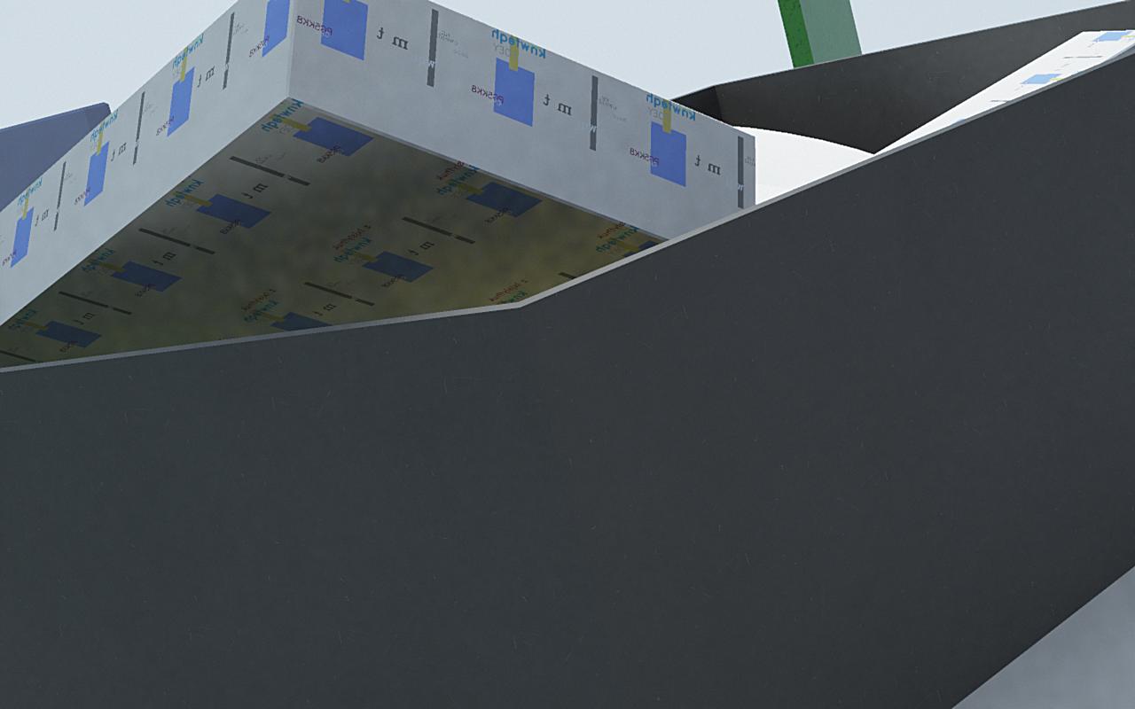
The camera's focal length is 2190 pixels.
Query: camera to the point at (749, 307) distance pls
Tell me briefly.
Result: Its depth is about 62.3 centimetres.
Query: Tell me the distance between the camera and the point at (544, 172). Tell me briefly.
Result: Roughly 71.1 centimetres.
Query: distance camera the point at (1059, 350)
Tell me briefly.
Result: Depth: 74.4 centimetres.
